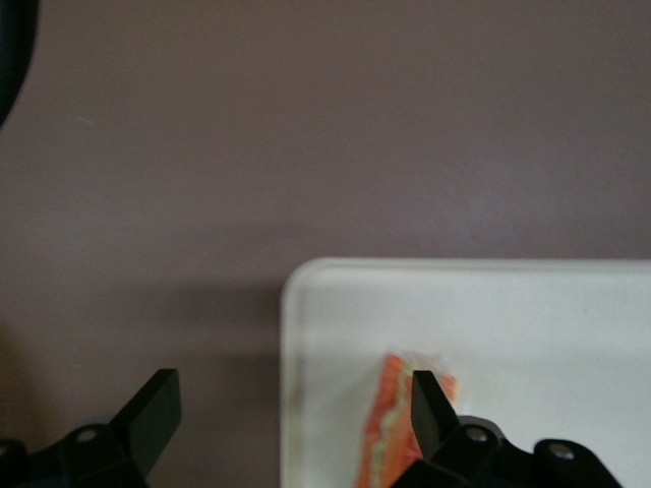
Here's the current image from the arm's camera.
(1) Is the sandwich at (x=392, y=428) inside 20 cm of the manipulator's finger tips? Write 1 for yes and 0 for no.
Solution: 1
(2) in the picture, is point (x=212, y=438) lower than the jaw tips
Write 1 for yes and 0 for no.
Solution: 1
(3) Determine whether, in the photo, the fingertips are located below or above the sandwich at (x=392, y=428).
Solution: above
